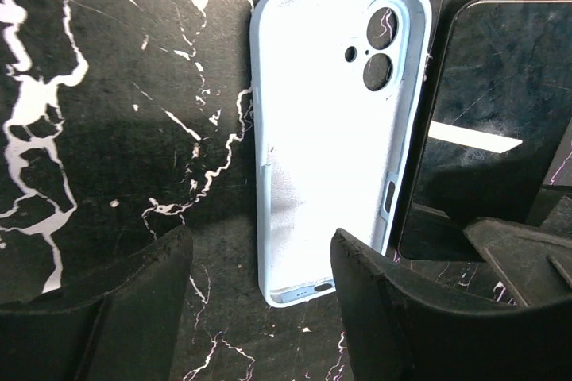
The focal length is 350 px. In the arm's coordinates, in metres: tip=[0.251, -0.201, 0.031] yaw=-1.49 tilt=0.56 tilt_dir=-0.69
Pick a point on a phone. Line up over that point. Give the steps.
Phone: at (518, 51)
Spot straight below the gripper: (246, 216)
Offset right in the picture: about 0.126 m
Offset up in the picture: about 0.071 m
Picture right, in the arm's axes = (cos(yaw), sin(yaw)) = (cos(-1.49), sin(-1.49)) = (0.081, -0.997)
Picture up, in the arm's axes = (-sin(yaw), cos(yaw)) = (0.997, 0.081)
Move = offset right * picture right + offset up * picture up = 0.126 * (0.081, -0.997) + 0.071 * (0.997, 0.081) = (0.081, -0.120) m
Goal = tip + move = (0.251, -0.201) + (0.081, -0.120) = (0.332, -0.321) m
Distance to move = sqrt(0.081^2 + (-0.120)^2) = 0.145 m
Lined up already (within 0.02 m)? 0.145 >= 0.02, so no
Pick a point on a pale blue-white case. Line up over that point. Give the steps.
Pale blue-white case: at (334, 127)
Spot straight below the gripper: (246, 216)
Offset right in the picture: about 0.041 m
Offset up in the picture: about 0.040 m
Picture right, in the arm's axes = (cos(yaw), sin(yaw)) = (cos(-1.49), sin(-1.49)) = (0.081, -0.997)
Picture up, in the arm's axes = (-sin(yaw), cos(yaw)) = (0.997, 0.081)
Move = offset right * picture right + offset up * picture up = 0.041 * (0.081, -0.997) + 0.040 * (0.997, 0.081) = (0.043, -0.038) m
Goal = tip + move = (0.251, -0.201) + (0.043, -0.038) = (0.294, -0.239) m
Distance to move = sqrt(0.043^2 + (-0.038)^2) = 0.057 m
Lined up already (within 0.02 m)? 0.057 >= 0.02, so no
